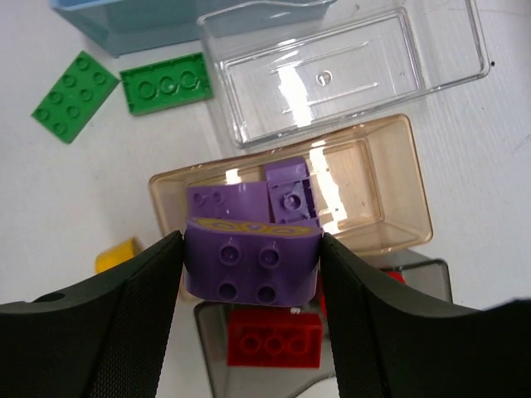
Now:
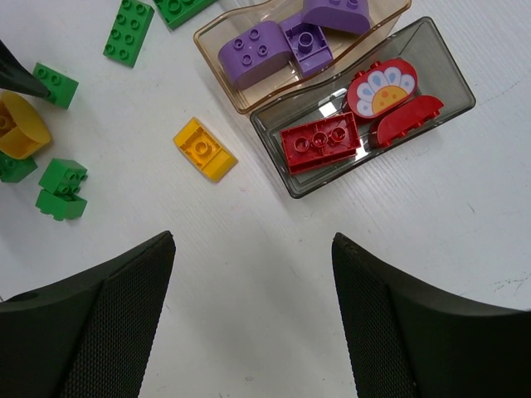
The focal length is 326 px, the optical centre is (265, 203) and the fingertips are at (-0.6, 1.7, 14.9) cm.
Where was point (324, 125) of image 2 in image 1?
[284, 332]
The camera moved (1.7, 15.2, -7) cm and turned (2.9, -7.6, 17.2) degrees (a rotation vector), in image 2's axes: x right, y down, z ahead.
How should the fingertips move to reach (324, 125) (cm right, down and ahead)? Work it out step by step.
Match in image 1: (284, 332)
Lens distortion: small
With the camera's turn undone = (284, 332) rotated by (-2.9, 7.6, -17.2) degrees = (370, 336)
Parallax in y = 336 - 125 = 211 px
Pixels from centre = 336 - 203 = 133 px
Depth = (focal length × move down - pixels from centre × move ahead) / parallax = (326 × 15.2 - 133 × (-7)) / 211 = (4955.2 - (-931)) / 211 = 5886.2 / 211 = 27.9 cm
Right of the camera = (x - centre x) × depth / focal length = (324 - 265) × 27.9 / 326 = 5.0 cm
Down from the camera = (y - centre y) × depth / focal length = (125 - 203) × 27.9 / 326 = -6.7 cm
From the fingertips = (right, down, depth) - fingertips = (5.0, -6.7, 27.9) - (-0.6, 1.7, 14.9) = (5.6, -8.4, 13.0) cm
Between the fingers? no
